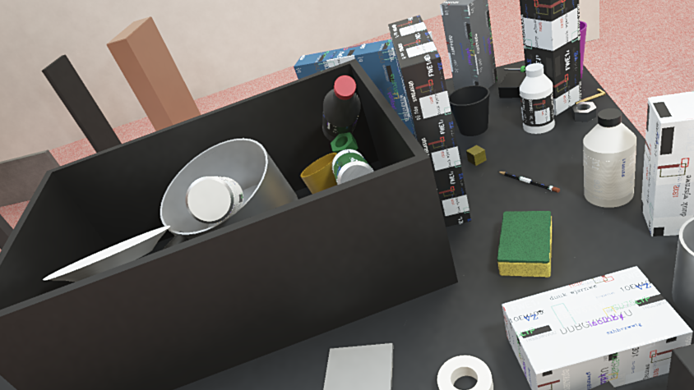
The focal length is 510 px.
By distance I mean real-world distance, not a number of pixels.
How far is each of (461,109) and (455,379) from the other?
1.807 ft

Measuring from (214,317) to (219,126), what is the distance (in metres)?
0.400

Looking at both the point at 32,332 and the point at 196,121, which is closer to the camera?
the point at 32,332

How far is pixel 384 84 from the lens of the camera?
104.5 centimetres

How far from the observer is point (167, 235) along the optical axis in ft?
3.410

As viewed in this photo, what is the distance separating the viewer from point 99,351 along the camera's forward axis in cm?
66.1

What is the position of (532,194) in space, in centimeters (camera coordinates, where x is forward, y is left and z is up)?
(84.1, -30.7, 0.1)

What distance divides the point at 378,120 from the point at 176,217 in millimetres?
378

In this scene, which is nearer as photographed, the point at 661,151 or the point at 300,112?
the point at 661,151

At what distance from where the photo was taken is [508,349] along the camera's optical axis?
2.055 feet

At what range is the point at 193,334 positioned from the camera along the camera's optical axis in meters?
0.680

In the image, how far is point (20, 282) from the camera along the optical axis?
0.729 m

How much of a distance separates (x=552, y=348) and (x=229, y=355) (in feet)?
1.396

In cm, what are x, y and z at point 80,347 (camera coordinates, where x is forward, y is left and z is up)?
(65.1, 34.0, -19.5)

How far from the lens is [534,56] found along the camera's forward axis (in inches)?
38.38

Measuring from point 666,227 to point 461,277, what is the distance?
0.922 ft

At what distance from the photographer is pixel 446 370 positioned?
605 mm

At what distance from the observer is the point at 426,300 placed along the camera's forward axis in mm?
725

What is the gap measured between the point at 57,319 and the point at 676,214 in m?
0.800

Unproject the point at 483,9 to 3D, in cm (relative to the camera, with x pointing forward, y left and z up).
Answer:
(108.1, -28.8, 39.4)
